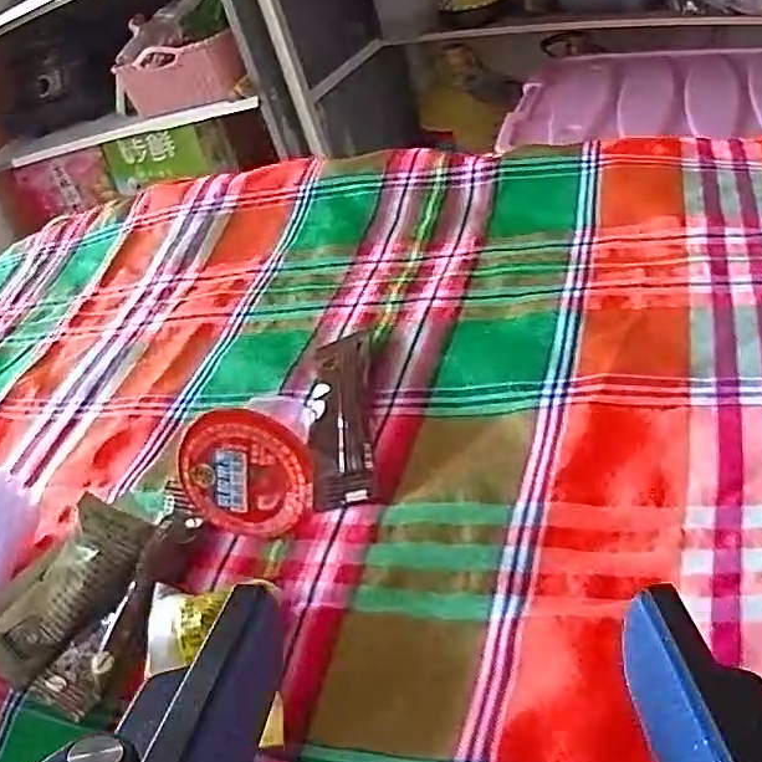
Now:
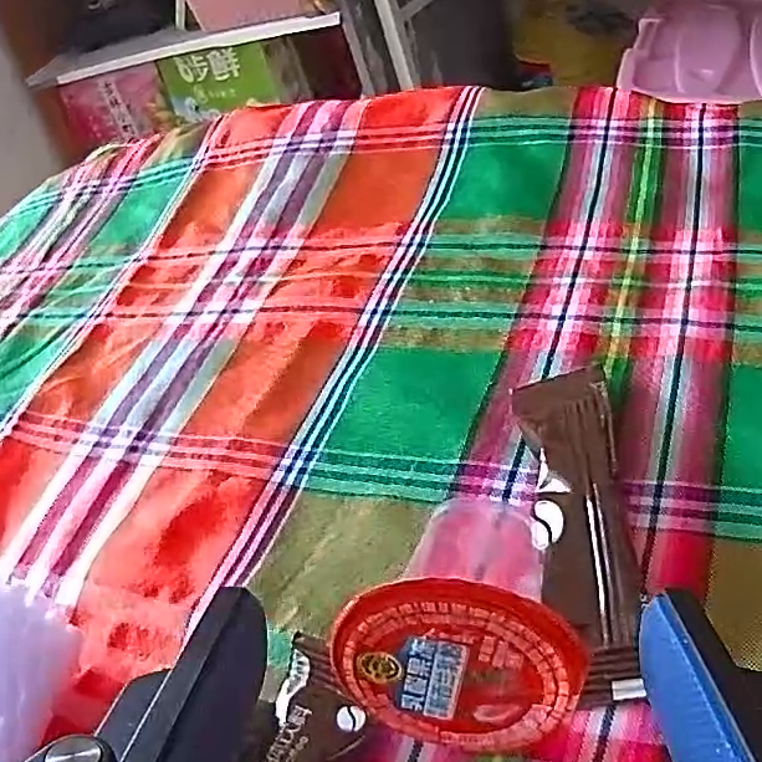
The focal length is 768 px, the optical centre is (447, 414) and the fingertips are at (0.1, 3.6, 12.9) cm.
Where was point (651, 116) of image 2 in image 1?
[440, 166]
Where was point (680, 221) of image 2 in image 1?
[448, 236]
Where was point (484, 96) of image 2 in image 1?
[326, 163]
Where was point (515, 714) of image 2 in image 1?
[279, 501]
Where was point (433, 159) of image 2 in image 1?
[289, 211]
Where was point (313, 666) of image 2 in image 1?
[176, 497]
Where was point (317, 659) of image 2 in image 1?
[178, 491]
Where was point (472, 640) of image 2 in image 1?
[247, 447]
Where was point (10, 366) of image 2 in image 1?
out of view
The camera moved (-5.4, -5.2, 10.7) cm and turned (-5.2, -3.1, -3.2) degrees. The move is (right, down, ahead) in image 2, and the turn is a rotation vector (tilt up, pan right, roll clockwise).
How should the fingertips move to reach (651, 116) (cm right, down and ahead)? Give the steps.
Match in image 1: (440, 166)
Lens distortion: too large to triangulate
Depth by eye ≈ 27.4 cm
Right of the camera ≈ 7.9 cm
Down from the camera ≈ -11.6 cm
From the fingertips = (right, down, depth) - fingertips = (7.9, -11.6, 27.4) - (0.1, 3.6, 12.9) = (7.8, -15.2, 14.5) cm
Would the fingertips close on that exact spot? no
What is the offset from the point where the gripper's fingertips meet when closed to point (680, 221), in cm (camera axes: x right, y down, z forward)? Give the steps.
Match in image 1: (448, 236)
Lens distortion: too large to triangulate
Depth by eye ≈ 24.6 cm
Right of the camera ≈ 7.9 cm
Down from the camera ≈ -6.5 cm
From the fingertips = (right, down, depth) - fingertips = (7.9, -6.5, 24.6) - (0.1, 3.6, 12.9) = (7.8, -10.1, 11.7) cm
Would the fingertips close on that exact spot? no
